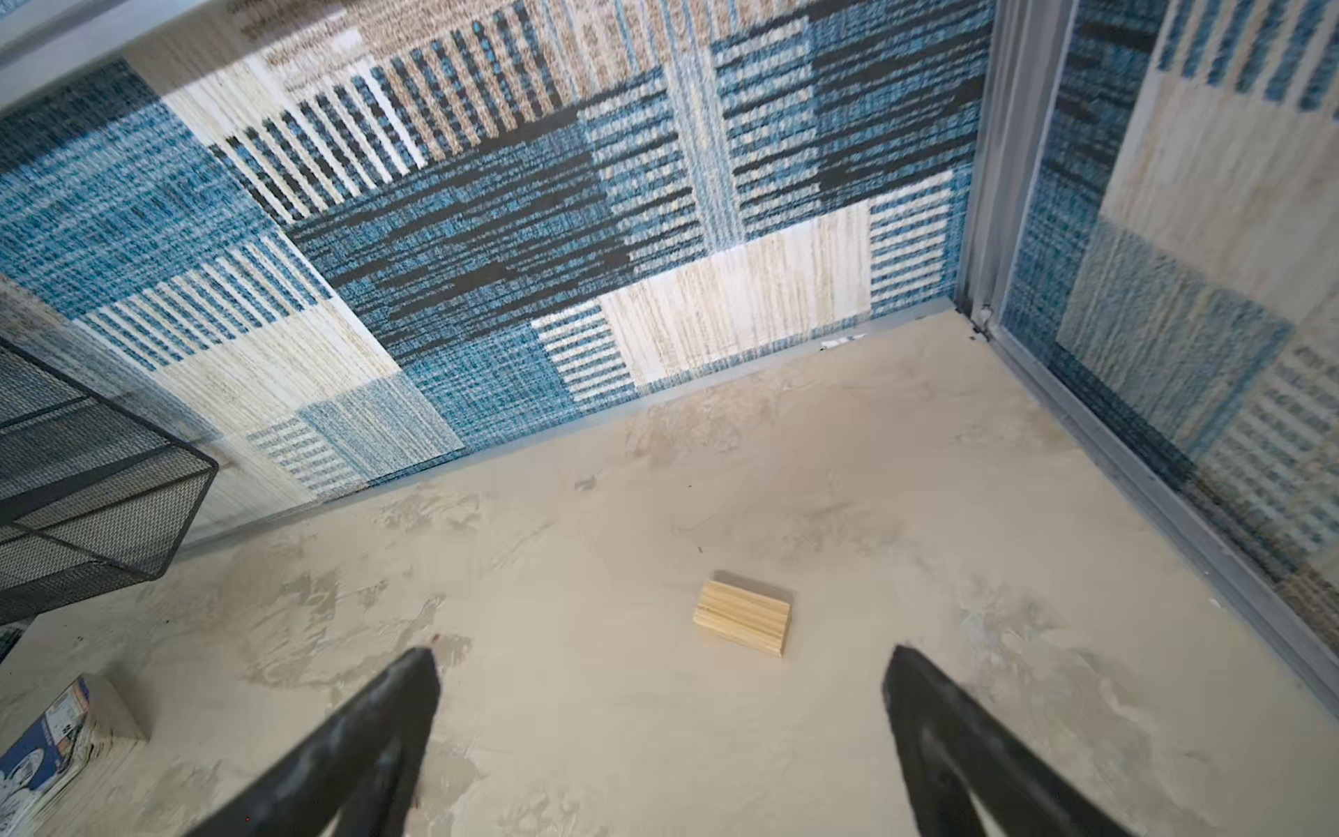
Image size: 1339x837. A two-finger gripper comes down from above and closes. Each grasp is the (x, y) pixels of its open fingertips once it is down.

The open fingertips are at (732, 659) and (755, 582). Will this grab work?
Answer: Yes

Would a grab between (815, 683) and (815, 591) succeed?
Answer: No

